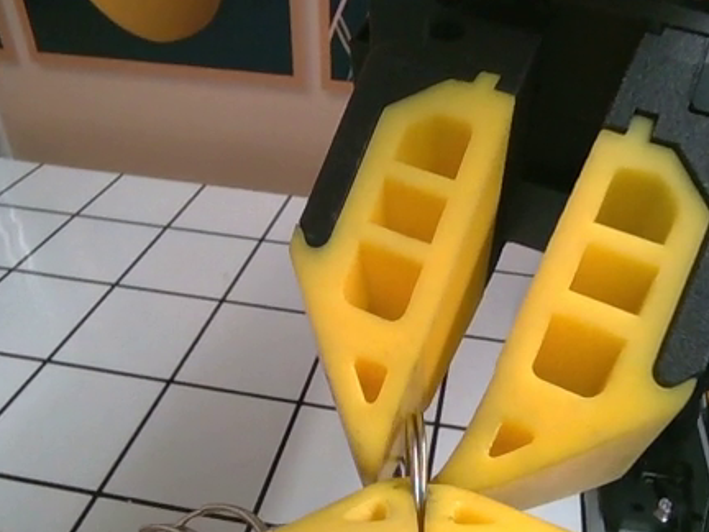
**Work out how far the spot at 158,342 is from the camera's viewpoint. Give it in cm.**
Roughly 52.8 cm.

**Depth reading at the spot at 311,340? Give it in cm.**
About 52.9 cm from the camera.

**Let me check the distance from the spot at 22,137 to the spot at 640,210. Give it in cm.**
About 89.3 cm.

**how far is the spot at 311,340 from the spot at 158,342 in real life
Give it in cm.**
Approximately 12.0 cm.

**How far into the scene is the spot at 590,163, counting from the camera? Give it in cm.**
About 9.6 cm from the camera.

